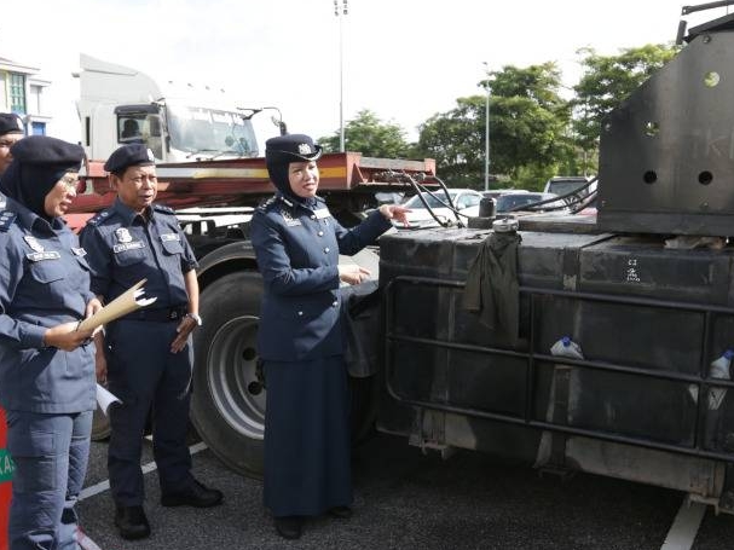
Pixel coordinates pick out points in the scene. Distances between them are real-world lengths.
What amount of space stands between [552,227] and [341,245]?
103 cm

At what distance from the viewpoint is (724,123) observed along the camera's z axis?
3.03m

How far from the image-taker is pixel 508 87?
47142mm

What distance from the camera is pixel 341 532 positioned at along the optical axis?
366 centimetres

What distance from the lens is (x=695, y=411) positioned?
9.92 ft

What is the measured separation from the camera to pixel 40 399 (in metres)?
2.78

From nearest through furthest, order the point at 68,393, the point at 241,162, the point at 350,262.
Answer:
the point at 68,393
the point at 350,262
the point at 241,162

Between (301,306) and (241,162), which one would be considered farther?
(241,162)

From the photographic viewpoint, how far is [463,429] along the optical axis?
11.9ft

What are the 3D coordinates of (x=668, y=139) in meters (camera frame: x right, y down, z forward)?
(1.19, -0.53, 3.16)

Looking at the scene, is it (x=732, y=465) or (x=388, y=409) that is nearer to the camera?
(x=732, y=465)

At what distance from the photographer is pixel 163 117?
1008 centimetres

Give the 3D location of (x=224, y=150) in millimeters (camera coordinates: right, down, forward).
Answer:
(-1843, -1610, 10503)

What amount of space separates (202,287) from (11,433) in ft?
6.14

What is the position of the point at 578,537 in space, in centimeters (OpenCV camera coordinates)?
(95, 117, 356)

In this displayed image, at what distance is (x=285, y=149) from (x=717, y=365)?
2.01 metres

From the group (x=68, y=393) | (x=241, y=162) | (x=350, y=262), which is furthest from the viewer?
(x=241, y=162)

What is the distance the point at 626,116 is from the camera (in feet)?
10.6

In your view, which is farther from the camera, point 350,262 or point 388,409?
point 350,262

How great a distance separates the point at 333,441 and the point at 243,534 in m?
0.58

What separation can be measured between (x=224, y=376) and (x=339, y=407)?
104 centimetres

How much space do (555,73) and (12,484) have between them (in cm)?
4763

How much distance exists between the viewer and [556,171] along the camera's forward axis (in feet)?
148
